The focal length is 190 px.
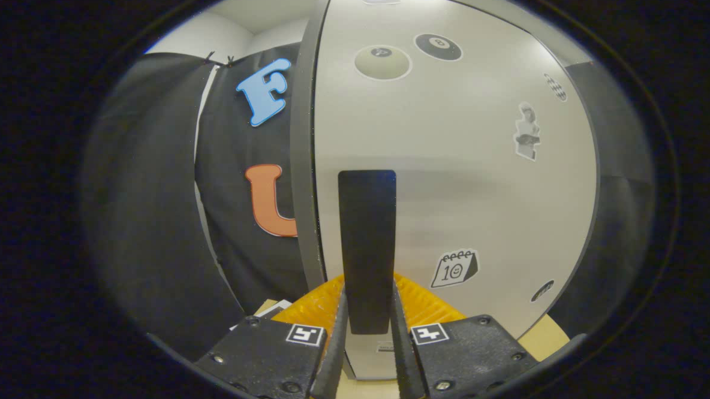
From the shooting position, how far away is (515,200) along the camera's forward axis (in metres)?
0.129

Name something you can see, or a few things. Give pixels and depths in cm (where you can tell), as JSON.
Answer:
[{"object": "pale cabinet door", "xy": [453, 162], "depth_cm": 12.8}, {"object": "black cloth wall", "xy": [154, 221]}]

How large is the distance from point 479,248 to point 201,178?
0.986 m

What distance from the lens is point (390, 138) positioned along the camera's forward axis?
12.9 centimetres

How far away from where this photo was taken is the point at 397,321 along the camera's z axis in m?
0.072

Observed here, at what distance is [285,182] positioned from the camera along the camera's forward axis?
68.0 centimetres

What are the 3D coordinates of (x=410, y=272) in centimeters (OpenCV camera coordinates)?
(4.5, 7.0, 14.5)

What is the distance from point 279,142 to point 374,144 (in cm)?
65.0

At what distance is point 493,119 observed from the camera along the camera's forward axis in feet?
0.385

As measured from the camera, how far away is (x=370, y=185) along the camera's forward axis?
110mm

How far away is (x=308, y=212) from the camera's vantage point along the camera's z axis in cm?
14.4

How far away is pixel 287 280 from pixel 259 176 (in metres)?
0.492

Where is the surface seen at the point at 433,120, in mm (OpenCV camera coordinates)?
(58, -68, 124)

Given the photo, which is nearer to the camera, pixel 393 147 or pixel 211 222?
pixel 393 147

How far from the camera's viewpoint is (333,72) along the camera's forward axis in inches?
4.81

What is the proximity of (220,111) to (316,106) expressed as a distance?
2.801 ft

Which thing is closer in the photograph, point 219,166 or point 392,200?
point 392,200
